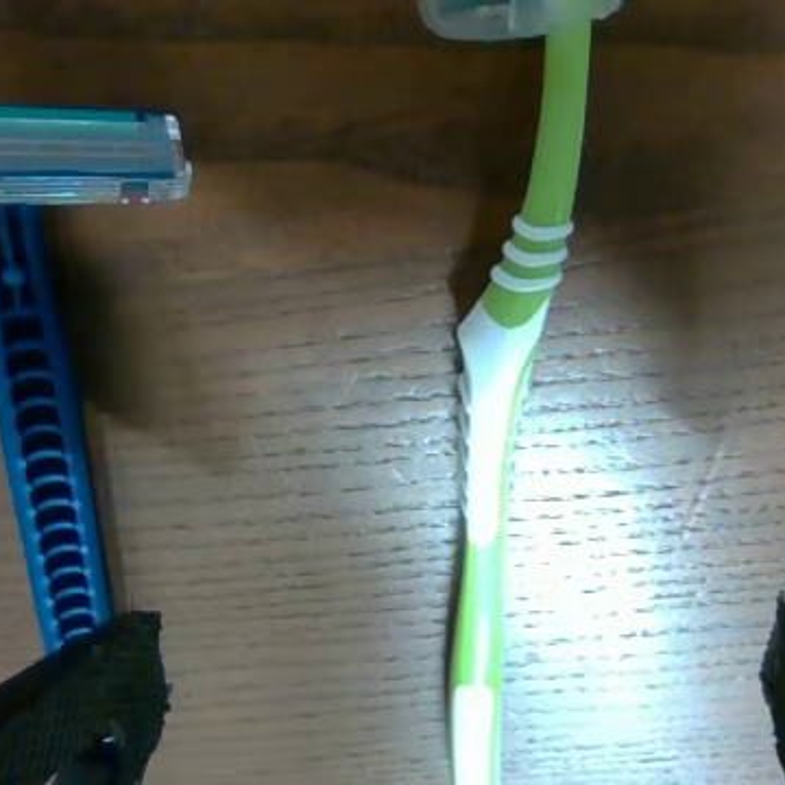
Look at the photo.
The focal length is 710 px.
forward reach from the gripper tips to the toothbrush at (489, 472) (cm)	2.4
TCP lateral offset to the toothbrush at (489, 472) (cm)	0.7 right
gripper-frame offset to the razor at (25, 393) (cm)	6.1 left, 2.7 up, 2.1 forward
